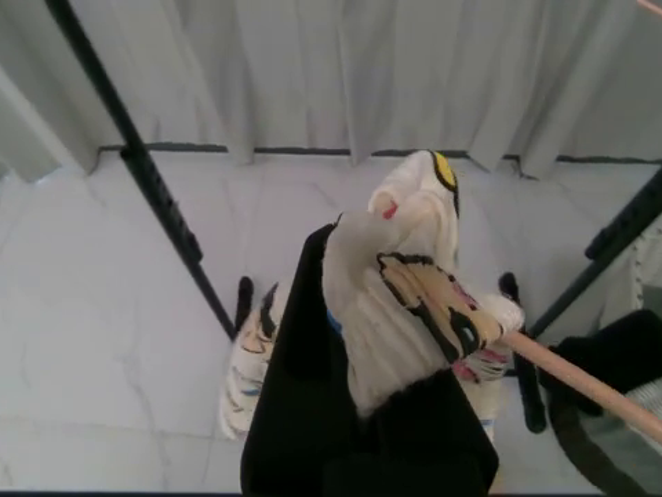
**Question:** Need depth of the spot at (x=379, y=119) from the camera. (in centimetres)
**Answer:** 138.6 centimetres.

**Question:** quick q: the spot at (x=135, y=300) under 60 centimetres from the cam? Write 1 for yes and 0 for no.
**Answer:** 0

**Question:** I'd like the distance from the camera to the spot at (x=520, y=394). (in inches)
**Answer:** 43.3 inches.

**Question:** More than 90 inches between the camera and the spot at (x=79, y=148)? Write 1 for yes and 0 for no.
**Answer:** 0

